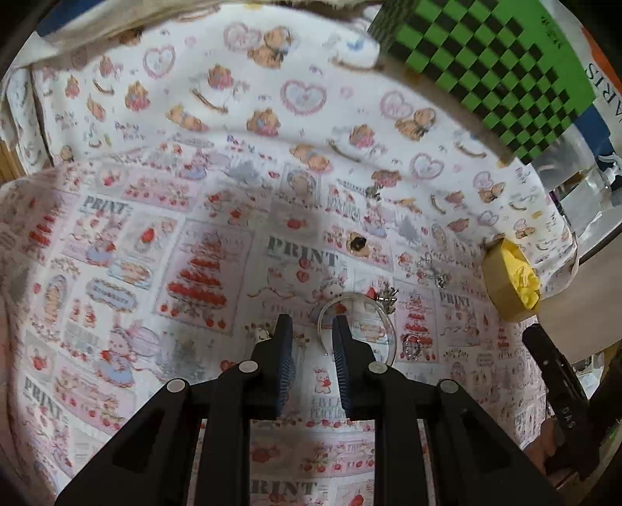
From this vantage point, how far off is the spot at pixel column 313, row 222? ~191 mm
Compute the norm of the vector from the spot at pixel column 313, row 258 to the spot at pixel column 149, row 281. ~115 mm
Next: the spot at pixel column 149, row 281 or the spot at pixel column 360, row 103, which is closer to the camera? the spot at pixel column 149, row 281
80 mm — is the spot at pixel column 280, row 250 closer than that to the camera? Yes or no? no
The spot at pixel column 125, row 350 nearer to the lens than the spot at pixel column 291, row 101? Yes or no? yes
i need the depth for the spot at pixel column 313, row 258 ~173 mm
